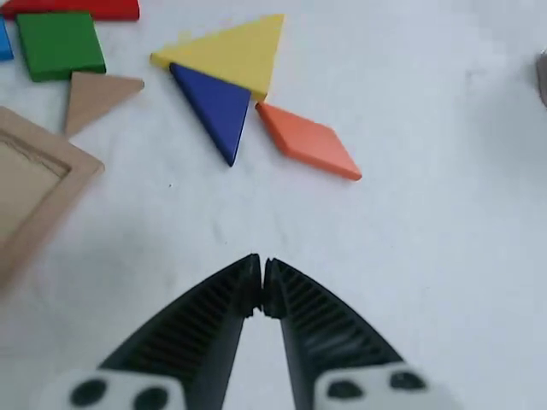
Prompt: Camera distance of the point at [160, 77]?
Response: 21.9 centimetres

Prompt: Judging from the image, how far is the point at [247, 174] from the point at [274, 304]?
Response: 11.3 centimetres

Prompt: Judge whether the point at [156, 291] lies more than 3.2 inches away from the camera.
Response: yes

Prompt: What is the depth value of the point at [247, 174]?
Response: 21.6 centimetres

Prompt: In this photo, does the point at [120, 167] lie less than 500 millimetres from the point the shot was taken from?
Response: yes

